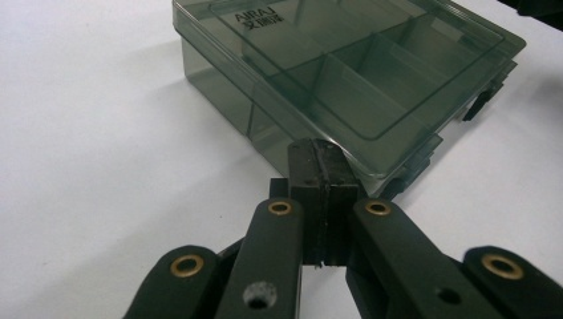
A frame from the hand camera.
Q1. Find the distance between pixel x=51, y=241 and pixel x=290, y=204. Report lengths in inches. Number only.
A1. 3.9

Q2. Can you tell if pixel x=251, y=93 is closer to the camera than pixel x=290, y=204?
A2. no

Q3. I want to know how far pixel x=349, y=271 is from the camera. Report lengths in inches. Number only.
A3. 3.0

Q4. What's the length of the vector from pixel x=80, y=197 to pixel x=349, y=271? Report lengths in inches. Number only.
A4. 4.4

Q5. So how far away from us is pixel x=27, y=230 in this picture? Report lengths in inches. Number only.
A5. 4.3

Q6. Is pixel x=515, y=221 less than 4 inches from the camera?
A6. no

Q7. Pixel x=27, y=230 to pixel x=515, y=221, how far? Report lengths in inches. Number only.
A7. 9.3

